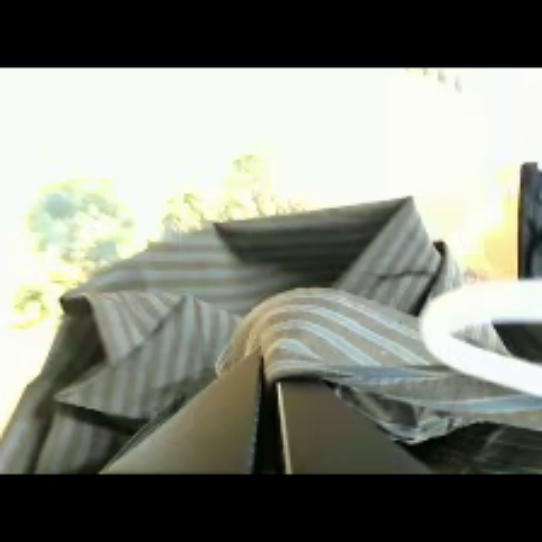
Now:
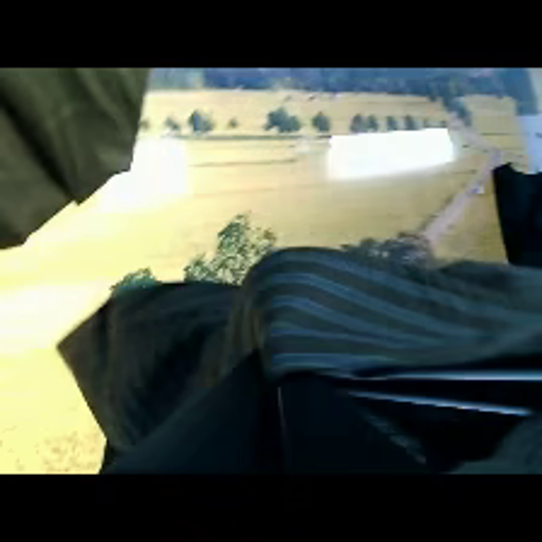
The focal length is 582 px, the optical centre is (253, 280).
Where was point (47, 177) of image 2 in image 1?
out of view
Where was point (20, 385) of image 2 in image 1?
out of view
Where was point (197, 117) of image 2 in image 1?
out of view
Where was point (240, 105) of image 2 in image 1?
out of view
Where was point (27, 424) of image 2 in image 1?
out of view
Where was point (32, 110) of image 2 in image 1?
out of view
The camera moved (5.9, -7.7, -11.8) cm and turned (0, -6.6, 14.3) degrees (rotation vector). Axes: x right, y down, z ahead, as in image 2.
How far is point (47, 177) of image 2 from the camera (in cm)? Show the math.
Same point in image 1: out of view, so can't triangulate
Depth by eye ≈ 42.1 cm
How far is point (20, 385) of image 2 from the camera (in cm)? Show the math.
Same point in image 1: out of view, so can't triangulate
Depth by eye ≈ 39.7 cm
